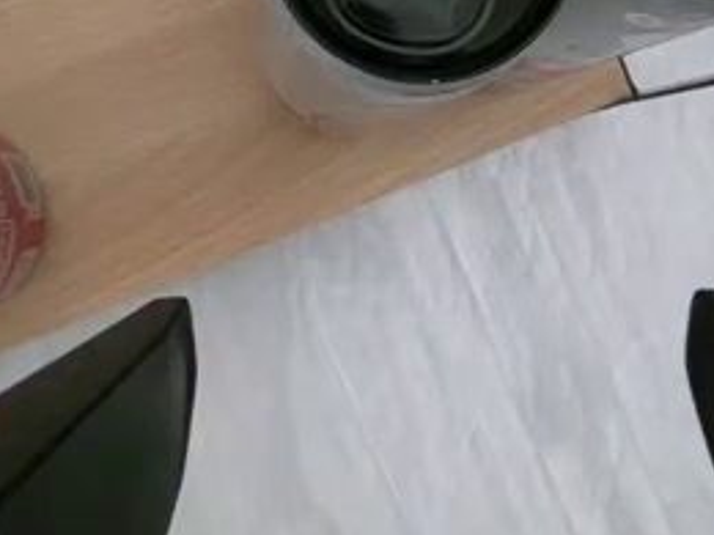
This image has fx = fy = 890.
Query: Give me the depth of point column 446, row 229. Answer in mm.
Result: 352 millimeters.
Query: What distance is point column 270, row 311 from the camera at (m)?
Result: 0.348 meters.
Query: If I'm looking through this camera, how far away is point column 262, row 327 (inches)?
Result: 13.7 inches.
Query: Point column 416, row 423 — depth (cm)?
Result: 35.6 centimeters.
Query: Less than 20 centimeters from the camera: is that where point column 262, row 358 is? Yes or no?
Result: No.
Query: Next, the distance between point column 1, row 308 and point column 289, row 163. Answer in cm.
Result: 10.5 centimeters.
